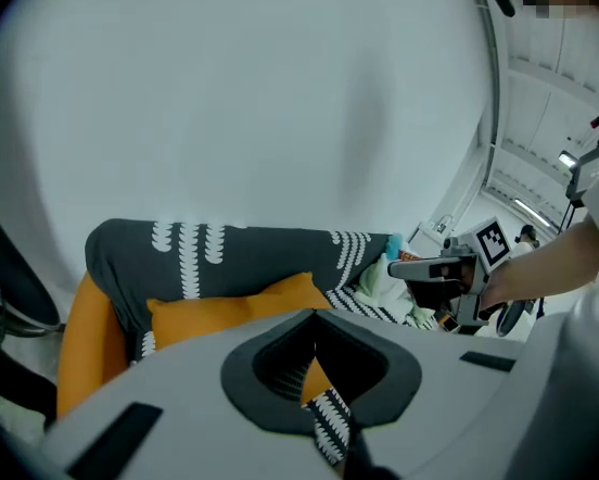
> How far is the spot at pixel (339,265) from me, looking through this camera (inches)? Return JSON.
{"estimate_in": 26.9}
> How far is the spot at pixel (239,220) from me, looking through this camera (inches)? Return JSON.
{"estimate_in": 17.7}
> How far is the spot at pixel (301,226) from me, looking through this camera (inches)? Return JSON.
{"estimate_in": 22.7}
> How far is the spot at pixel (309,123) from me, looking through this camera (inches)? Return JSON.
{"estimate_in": 14.8}
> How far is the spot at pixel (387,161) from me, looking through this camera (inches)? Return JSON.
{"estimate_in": 23.3}
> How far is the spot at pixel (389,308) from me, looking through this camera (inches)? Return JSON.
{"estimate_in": 27.5}
